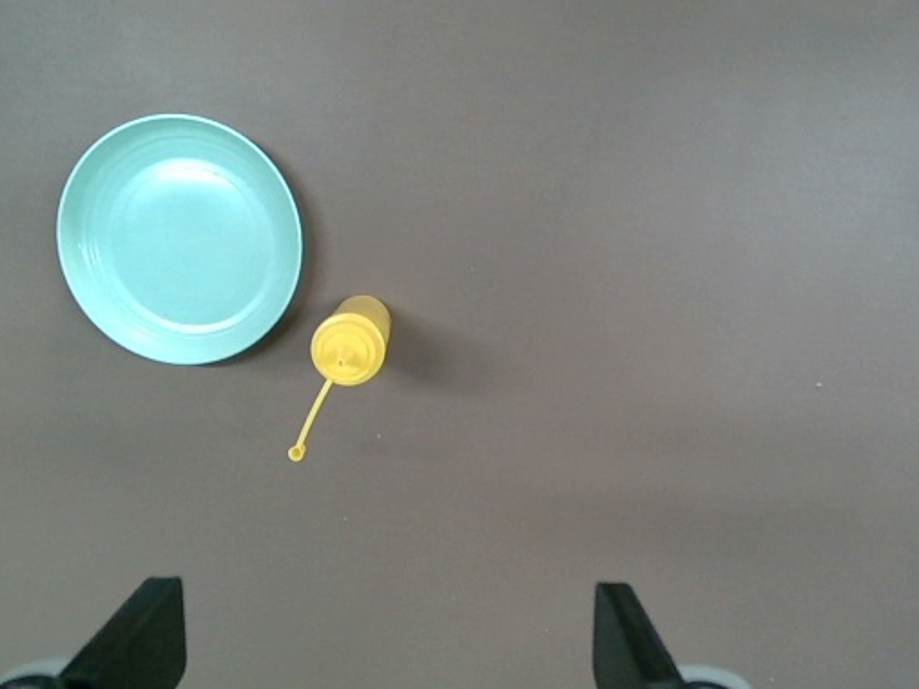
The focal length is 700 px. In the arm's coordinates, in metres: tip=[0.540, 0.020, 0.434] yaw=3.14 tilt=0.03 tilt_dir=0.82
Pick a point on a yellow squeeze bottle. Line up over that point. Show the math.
Yellow squeeze bottle: pixel (350, 343)
Where the gripper would land: (435, 340)
Gap right in the image ≈ -0.050 m
Gap up in the image ≈ 0.019 m
Image right, in the arm's axes = (cos(yaw), sin(yaw)) = (cos(3.14), sin(3.14)) = (-1.000, 0.002)
Image up, in the arm's axes = (-sin(yaw), cos(yaw)) = (-0.002, -1.000)
Move = gap right × image right + gap up × image up = -0.050 × (-1.000, 0.002) + 0.019 × (-0.002, -1.000) = (0.050, -0.019) m
Target = tip + move = (0.540, 0.020) + (0.050, -0.019) = (0.590, 0.001) m
Length of the move = √(0.050² + (-0.019)²) = 0.053 m
Lined up before moving (within 0.02 m)? 0.053 ≥ 0.02, so no
